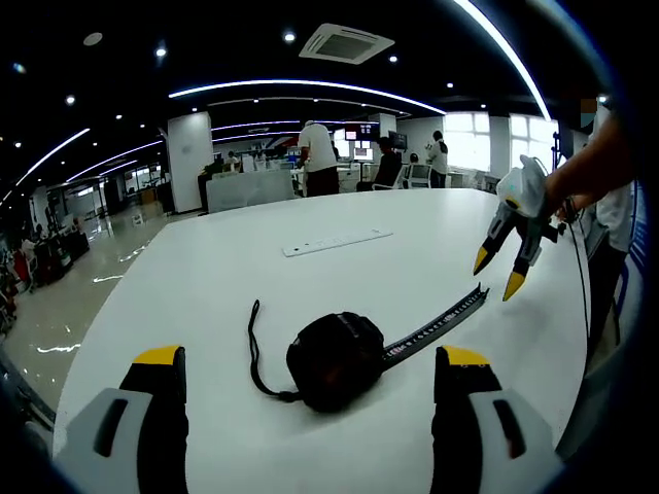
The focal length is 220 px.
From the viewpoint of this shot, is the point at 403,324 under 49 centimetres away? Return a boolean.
True
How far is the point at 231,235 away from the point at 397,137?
456.3 centimetres.
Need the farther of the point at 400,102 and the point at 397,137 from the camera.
The point at 400,102.
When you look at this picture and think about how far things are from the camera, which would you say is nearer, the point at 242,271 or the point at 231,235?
The point at 242,271.
